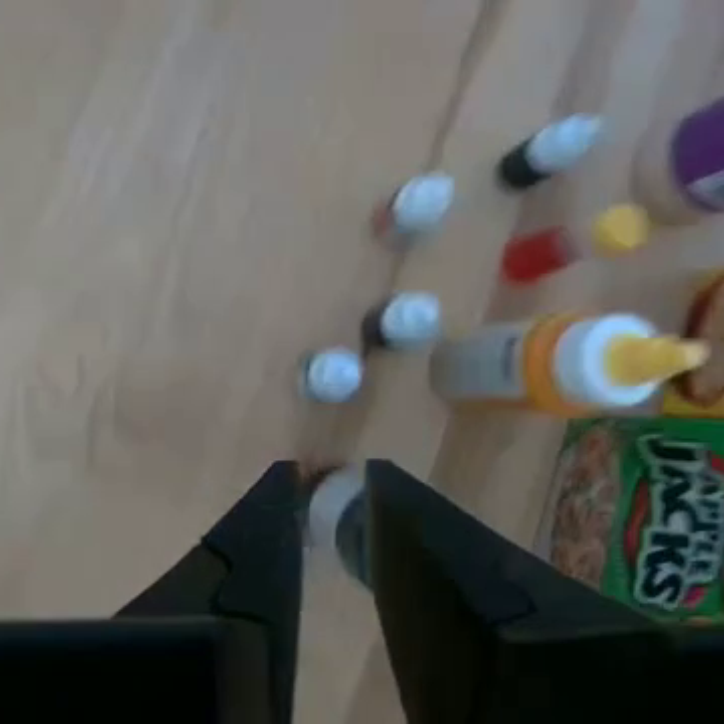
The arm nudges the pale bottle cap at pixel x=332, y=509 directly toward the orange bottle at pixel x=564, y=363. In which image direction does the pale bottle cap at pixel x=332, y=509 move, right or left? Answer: Right.
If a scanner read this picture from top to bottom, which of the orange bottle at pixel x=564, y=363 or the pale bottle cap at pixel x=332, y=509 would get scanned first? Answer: The orange bottle.
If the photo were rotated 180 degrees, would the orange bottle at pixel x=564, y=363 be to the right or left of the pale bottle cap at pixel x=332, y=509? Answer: Left.
